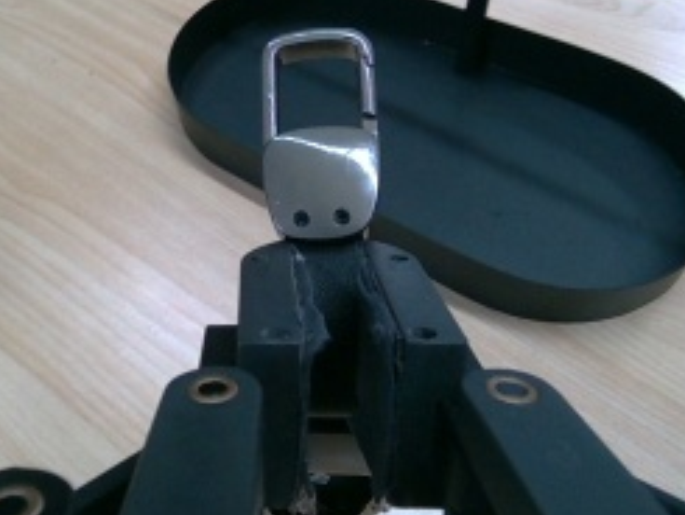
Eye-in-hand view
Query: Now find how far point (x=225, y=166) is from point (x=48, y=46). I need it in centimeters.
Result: approximately 17.7cm
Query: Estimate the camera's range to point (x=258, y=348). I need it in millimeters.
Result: approximately 73mm
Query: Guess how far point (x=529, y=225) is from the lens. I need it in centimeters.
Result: approximately 30.9cm
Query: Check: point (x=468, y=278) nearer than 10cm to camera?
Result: no
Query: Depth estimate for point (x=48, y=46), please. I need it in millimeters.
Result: approximately 391mm
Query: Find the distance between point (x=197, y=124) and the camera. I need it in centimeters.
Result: approximately 31.2cm
